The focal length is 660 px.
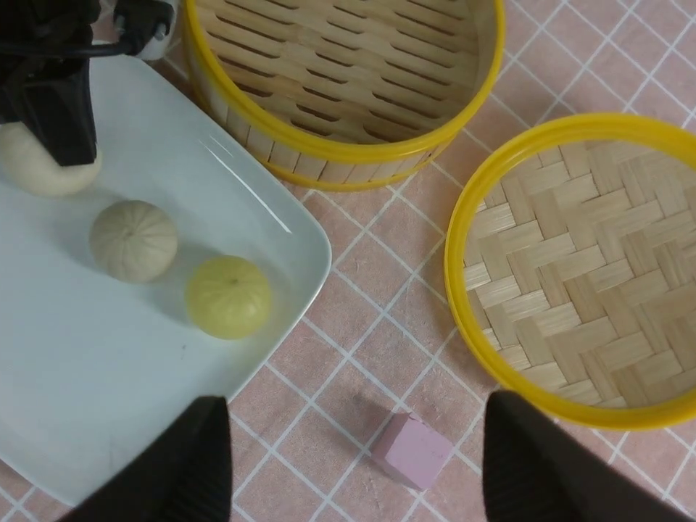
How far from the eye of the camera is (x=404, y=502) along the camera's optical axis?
439mm

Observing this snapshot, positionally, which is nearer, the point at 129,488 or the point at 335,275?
the point at 129,488

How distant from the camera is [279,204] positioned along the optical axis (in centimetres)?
45.4

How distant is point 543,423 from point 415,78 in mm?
417

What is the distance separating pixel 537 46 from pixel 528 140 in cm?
10.8

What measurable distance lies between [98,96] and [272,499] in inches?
11.72

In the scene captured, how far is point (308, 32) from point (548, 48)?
212mm

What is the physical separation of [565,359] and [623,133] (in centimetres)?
17.0

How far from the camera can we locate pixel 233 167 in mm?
458

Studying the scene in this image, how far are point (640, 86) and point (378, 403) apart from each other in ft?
1.161

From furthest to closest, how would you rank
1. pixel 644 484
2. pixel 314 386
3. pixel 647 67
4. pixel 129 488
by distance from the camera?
1. pixel 647 67
2. pixel 644 484
3. pixel 314 386
4. pixel 129 488

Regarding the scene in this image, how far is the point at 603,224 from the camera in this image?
49.5cm

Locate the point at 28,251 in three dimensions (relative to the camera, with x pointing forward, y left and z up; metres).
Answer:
(0.421, 0.206, 0.006)

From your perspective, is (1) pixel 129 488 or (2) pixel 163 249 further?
(2) pixel 163 249

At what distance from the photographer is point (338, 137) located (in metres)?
0.462

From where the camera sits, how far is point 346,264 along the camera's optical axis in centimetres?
47.2

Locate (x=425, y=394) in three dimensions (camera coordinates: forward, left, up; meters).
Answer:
(0.460, -0.055, -0.093)

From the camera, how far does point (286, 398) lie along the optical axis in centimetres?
43.9

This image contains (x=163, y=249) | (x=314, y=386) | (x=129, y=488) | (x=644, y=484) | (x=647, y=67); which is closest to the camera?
(x=129, y=488)

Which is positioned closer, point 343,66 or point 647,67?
point 343,66

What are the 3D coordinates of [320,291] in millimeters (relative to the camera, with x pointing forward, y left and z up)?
(463, 19, -21)

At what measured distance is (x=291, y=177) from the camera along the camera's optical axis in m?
0.469

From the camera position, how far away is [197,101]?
0.473m
